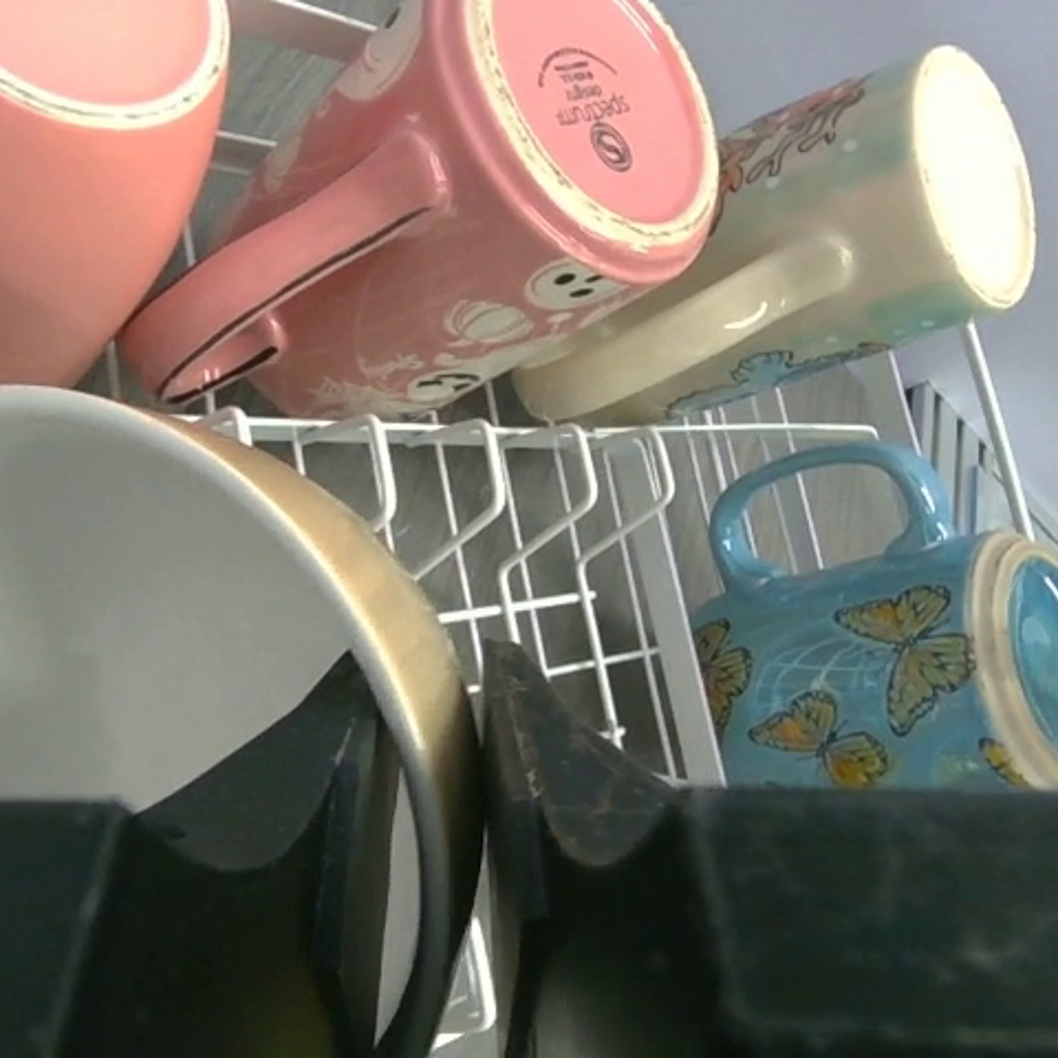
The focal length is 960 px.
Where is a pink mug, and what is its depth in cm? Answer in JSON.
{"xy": [486, 197], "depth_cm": 18.9}
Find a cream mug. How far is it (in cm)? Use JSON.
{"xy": [867, 247], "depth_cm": 25.3}
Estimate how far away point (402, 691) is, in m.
0.12
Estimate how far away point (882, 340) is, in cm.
27.7
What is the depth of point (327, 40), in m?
0.24
